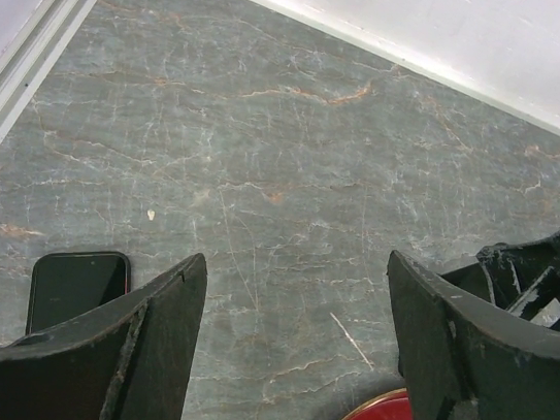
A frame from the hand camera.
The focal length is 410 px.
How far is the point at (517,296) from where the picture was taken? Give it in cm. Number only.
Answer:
27.5
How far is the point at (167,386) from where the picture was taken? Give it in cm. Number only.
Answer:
10.9
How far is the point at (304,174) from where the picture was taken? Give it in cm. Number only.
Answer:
45.8
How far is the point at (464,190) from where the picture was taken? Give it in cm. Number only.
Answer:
51.1
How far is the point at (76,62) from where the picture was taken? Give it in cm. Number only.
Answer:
44.0
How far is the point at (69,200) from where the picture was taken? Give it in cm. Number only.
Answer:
38.3
